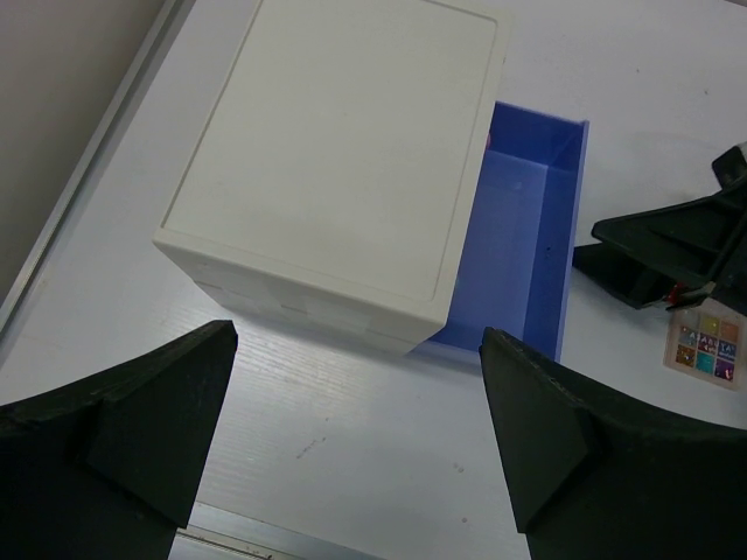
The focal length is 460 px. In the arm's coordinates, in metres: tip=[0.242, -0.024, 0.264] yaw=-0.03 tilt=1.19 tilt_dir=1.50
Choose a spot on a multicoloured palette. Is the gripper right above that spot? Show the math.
Multicoloured palette: at (704, 335)
Spot straight below the gripper: (334, 392)
Error right in the picture ≈ 0.348 m
Error up in the picture ≈ 0.058 m
Picture right, in the arm's axes = (cos(yaw), sin(yaw)) = (cos(-0.03), sin(-0.03)) = (1.000, -0.030)
Picture up, in the arm's axes = (-sin(yaw), cos(yaw)) = (0.030, 1.000)
Move = error right × picture right + error up × picture up = 0.348 × (1.000, -0.030) + 0.058 × (0.030, 1.000) = (0.350, 0.048) m
Goal = tip + move = (0.242, -0.024) + (0.350, 0.048) = (0.592, 0.024) m
Distance to move = √(0.350² + 0.048²) = 0.353 m
Lined up (within 0.02 m)? 0.353 ≥ 0.02, so no
